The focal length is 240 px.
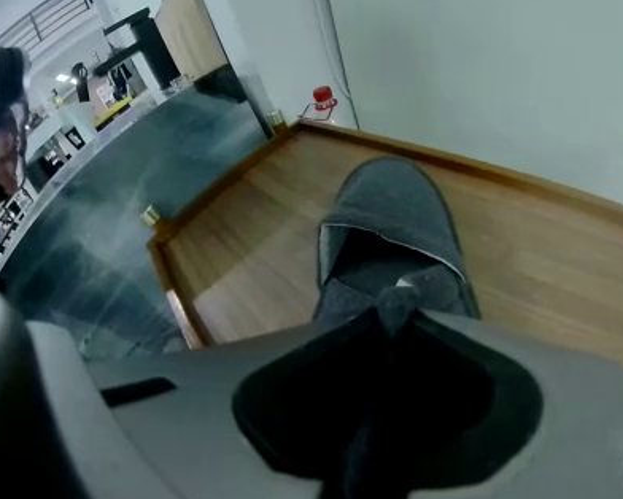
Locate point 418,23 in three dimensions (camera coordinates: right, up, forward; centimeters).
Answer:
(13.0, 31.9, 21.7)

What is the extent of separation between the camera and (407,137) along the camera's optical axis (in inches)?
15.61

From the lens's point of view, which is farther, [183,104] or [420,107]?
[420,107]

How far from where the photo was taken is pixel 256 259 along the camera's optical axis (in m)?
0.245

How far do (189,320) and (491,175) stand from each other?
1.033 feet

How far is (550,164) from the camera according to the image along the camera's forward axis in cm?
23.2

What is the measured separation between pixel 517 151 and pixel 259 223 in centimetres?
39.7

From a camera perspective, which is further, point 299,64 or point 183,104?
point 299,64

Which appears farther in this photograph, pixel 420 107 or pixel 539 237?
pixel 420 107

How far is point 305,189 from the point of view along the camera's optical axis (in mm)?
273

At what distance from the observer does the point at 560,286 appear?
0.112m

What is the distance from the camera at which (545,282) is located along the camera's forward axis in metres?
0.119

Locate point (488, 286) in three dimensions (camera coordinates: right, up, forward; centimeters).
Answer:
(12.1, -3.3, 14.1)

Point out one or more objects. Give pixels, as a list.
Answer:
- slipper (386, 220)

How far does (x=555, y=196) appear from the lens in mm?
136

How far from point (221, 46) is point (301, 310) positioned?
0.431 m

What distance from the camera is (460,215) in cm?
17.7

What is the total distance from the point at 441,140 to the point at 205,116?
38.8cm
